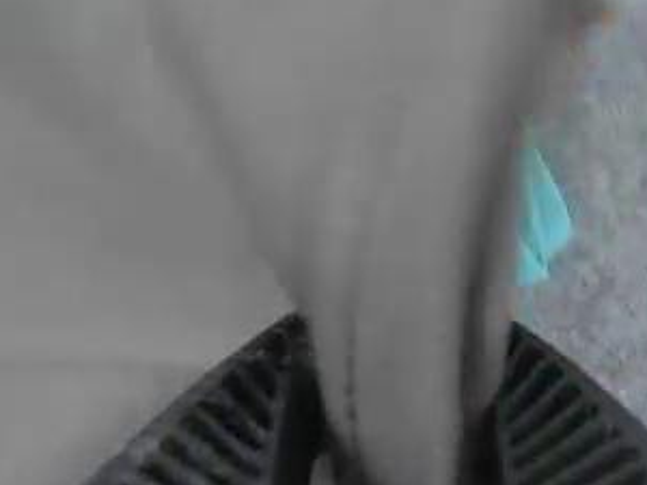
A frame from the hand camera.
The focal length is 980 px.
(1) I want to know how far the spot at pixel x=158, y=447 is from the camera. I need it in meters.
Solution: Somewhere near 0.086 m.
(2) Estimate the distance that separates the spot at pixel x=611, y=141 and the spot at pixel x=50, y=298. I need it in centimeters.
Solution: Looks like 14.2 cm.
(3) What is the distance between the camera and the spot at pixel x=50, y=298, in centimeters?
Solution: Roughly 17.0 cm.
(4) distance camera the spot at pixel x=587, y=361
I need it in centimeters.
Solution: Somewhere near 24.7 cm.
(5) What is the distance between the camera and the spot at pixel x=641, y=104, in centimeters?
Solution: About 24.1 cm from the camera.
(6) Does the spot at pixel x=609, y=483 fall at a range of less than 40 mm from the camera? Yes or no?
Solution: no
